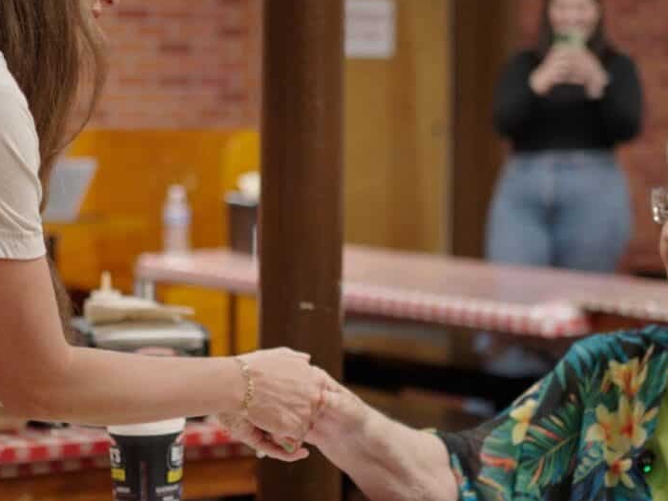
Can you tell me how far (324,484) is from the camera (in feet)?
8.94

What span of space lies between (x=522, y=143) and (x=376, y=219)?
2.52 m

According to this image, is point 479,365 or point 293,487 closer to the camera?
point 293,487

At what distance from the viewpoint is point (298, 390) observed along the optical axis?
2075 mm

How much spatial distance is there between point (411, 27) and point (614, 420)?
257 inches

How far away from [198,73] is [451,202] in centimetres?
163

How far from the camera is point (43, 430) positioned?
292 centimetres

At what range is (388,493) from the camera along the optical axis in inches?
98.4

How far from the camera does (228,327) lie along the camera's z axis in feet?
19.7

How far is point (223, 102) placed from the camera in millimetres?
8299

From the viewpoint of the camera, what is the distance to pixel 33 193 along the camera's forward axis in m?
1.68

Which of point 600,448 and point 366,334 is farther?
point 366,334

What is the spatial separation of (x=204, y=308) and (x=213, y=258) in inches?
7.8

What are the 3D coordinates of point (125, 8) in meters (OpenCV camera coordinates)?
(-0.98, -1.14, 8.01)

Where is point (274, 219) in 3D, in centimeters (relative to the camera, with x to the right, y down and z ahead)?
(-9, -5, 266)

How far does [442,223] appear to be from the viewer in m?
9.12

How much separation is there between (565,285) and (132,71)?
11.2 feet

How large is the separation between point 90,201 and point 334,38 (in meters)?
5.32

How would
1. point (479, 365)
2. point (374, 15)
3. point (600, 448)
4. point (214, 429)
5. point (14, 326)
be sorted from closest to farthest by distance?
point (14, 326), point (600, 448), point (214, 429), point (479, 365), point (374, 15)

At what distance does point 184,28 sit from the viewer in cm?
820

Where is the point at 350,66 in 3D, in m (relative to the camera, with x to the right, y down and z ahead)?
(0.08, -0.93, 8.66)

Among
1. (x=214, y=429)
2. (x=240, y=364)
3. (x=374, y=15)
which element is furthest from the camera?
(x=374, y=15)

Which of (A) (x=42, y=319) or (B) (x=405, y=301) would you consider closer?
(A) (x=42, y=319)
